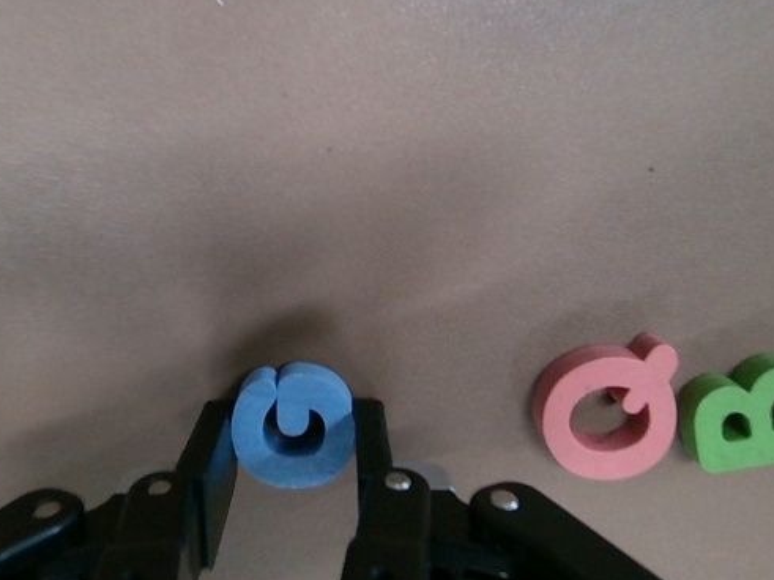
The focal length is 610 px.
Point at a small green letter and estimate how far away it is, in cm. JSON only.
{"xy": [762, 413], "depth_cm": 14.3}
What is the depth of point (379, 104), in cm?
14.2
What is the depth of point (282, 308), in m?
0.153
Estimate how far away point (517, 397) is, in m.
0.154
